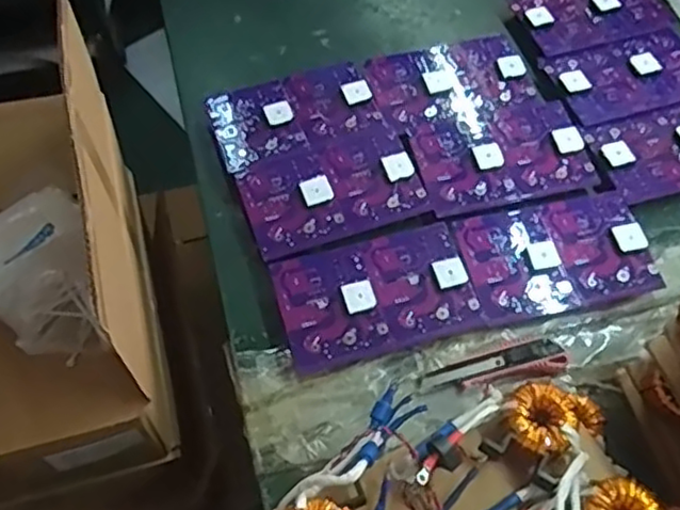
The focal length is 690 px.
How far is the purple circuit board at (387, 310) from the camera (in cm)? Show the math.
Opposite edges: (286, 334), (472, 283)
True size ~ 20.1 cm
Apparent size = sqrt((472 - 286)**2 + (334 - 283)**2) = 193 px
Distance = focal length * true size / apparent size = 690 * 20.1 / 193 = 71.9 cm
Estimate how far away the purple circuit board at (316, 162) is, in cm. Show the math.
Opposite edges: (235, 184), (398, 133)
True size ~ 20.2 cm
Apparent size = sqrt((398 - 235)**2 + (184 - 133)**2) = 171 px
Distance = focal length * true size / apparent size = 690 * 20.2 / 171 = 81.5 cm
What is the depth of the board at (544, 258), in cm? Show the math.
Opposite edges: (468, 274), (644, 239)
True size ~ 19.4 cm
Apparent size = sqrt((644 - 468)**2 + (274 - 239)**2) = 179 px
Distance = focal length * true size / apparent size = 690 * 19.4 / 179 = 74.8 cm
